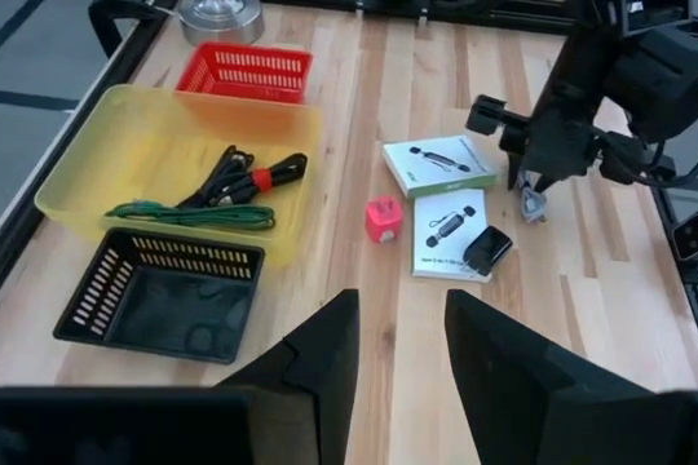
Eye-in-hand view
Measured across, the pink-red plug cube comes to 3.8cm.
